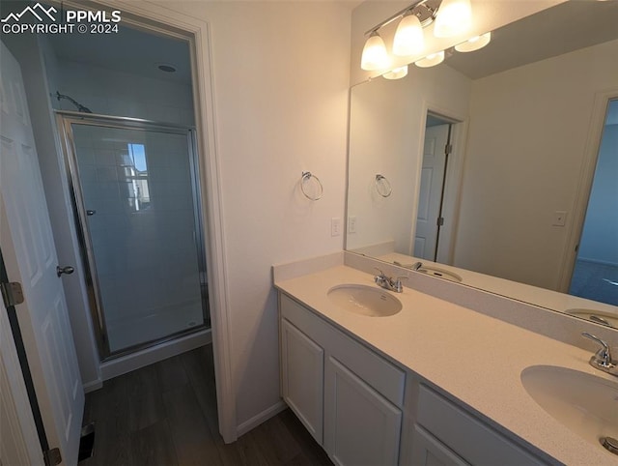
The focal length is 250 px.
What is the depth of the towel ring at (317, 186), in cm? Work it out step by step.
Opposite edges: (310, 171), (310, 200)
Real span: about 17.3 cm
Apparent span = 200 - 171 = 29 px
Depth = focal length * real span / apparent span = 250 * 17.3 / 29 = 149.1 cm
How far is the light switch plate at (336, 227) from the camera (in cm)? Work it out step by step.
Opposite edges: (336, 217), (336, 236)
Real span: about 13.1 cm
Apparent span = 236 - 217 = 19 px
Depth = focal length * real span / apparent span = 250 * 13.1 / 19 = 172.4 cm
